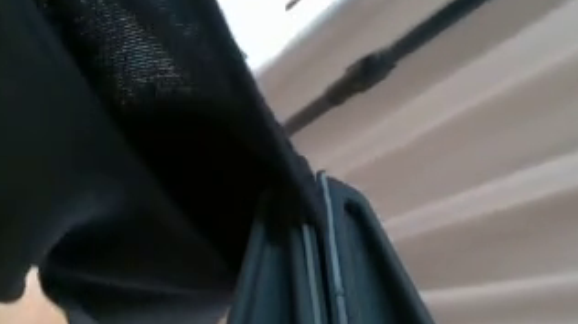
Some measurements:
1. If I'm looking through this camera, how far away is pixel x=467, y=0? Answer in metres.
0.529m
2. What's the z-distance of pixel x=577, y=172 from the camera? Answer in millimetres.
880mm
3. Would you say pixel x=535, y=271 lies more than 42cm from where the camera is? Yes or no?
Yes
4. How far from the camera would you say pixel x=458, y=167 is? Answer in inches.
40.0in
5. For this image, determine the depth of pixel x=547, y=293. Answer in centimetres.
102.8cm
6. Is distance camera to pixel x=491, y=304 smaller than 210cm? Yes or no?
Yes
